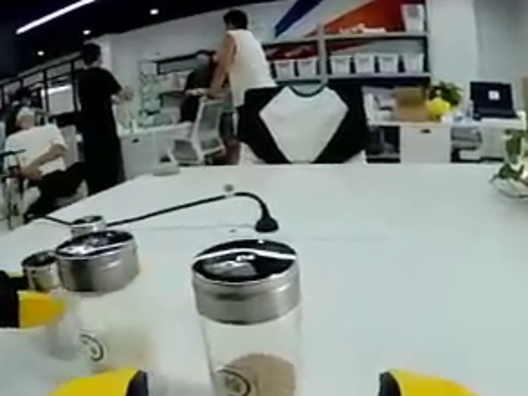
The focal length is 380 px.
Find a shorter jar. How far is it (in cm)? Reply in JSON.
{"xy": [244, 278], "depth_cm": 16.7}
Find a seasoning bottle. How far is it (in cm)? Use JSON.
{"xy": [100, 260], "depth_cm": 20.3}
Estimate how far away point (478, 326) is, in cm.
28.7
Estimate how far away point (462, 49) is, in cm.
407.5
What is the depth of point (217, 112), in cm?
334.7
